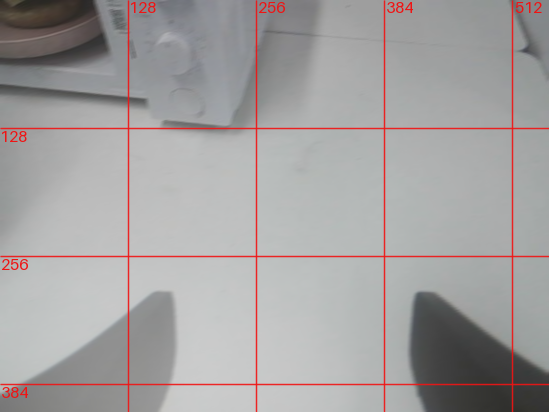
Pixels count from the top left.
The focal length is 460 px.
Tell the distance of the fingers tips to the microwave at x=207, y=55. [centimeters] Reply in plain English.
Straight-line range from the fingertips to the microwave at x=207, y=55: 39.2 centimeters.
